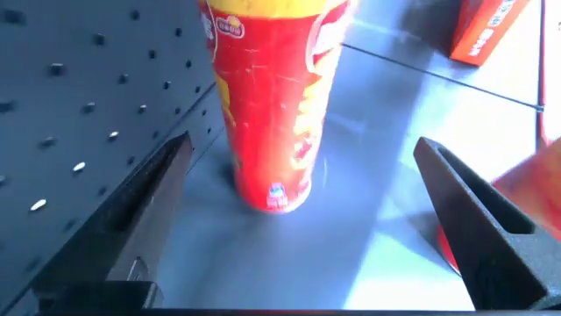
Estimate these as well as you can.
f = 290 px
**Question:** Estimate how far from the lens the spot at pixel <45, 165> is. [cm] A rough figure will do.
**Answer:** Approx. 14 cm

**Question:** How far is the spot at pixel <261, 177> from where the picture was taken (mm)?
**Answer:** Approx. 196 mm

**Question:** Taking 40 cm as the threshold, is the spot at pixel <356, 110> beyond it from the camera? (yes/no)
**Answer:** No

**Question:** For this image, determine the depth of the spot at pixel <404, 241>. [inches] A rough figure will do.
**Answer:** Approx. 9 in

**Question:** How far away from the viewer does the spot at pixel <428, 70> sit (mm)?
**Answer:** Approx. 353 mm

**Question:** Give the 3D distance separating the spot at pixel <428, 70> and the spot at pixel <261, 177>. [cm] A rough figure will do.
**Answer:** Approx. 28 cm

